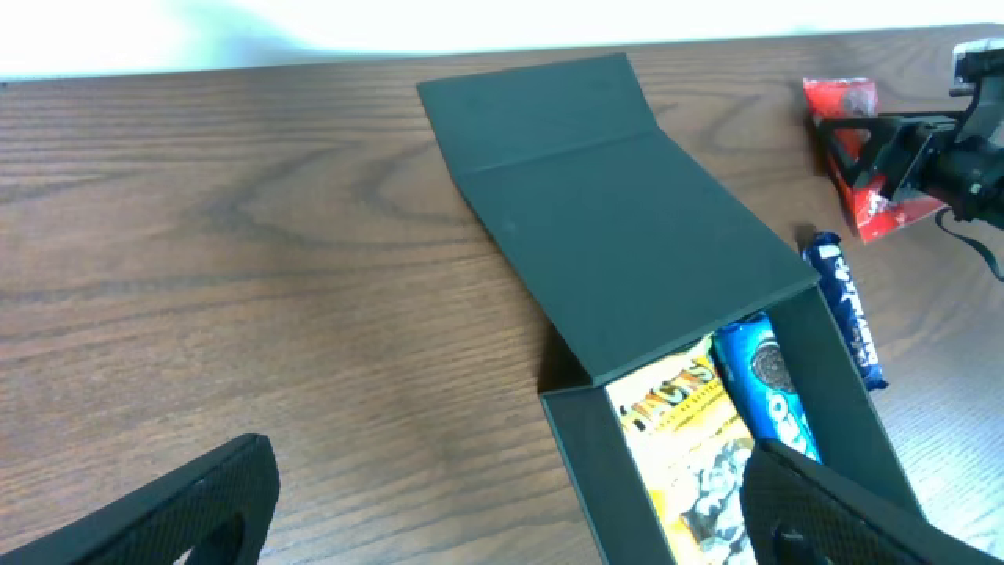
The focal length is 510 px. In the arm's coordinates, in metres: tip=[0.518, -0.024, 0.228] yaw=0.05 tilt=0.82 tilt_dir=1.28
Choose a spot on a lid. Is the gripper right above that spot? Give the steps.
Lid: at (643, 256)
Going straight down, the gripper lands at: (370, 449)
Error right in the picture ≈ 0.161 m
Error up in the picture ≈ 0.125 m
Picture right, in the arm's axes = (cos(yaw), sin(yaw)) = (cos(0.05), sin(0.05)) = (0.999, 0.050)
Picture up, in the arm's axes = (-sin(yaw), cos(yaw)) = (-0.050, 0.999)
Move = error right × picture right + error up × picture up = 0.161 × (0.999, 0.050) + 0.125 × (-0.050, 0.999) = (0.155, 0.133) m
Goal = tip + move = (0.518, -0.024) + (0.155, 0.133) = (0.673, 0.109) m
Length of the move = √(0.155² + 0.133²) = 0.204 m
Lined up (within 0.02 m)? 0.204 ≥ 0.02, so no
